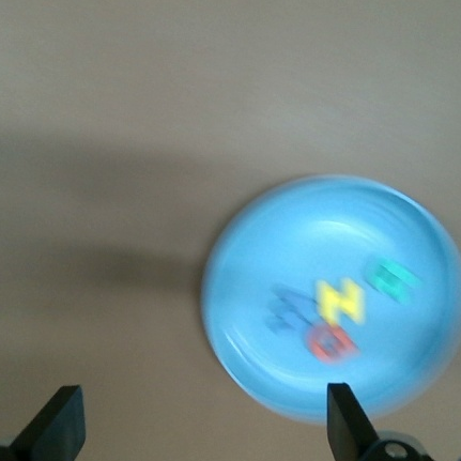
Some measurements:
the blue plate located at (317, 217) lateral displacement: 7.8 centimetres right.
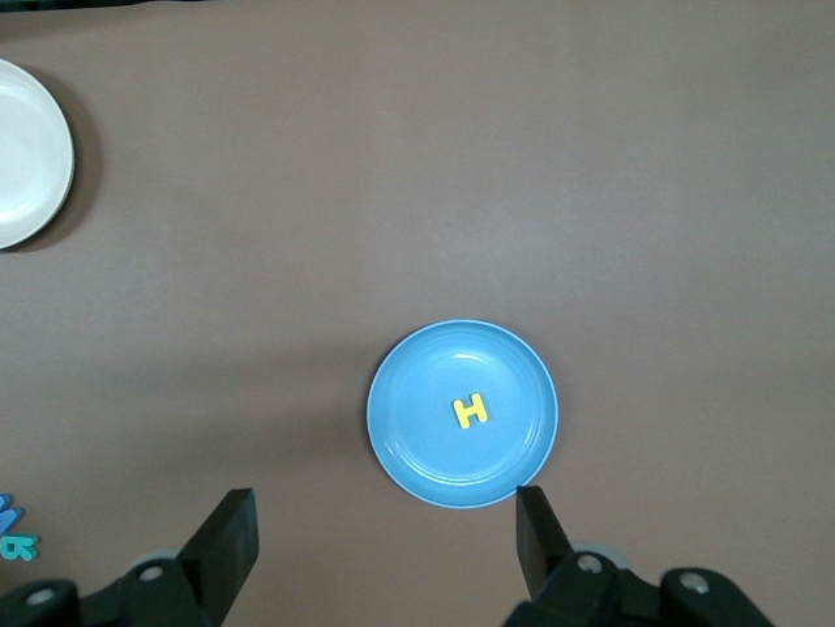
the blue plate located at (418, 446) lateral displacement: 1.2 centimetres right.
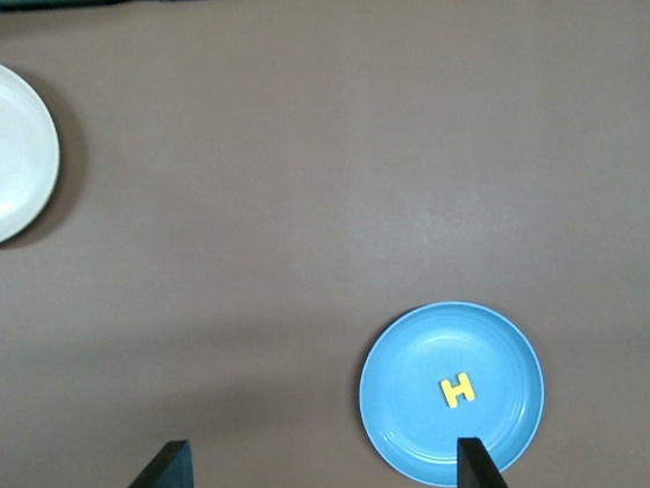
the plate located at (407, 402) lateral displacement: 7.0 centimetres right.
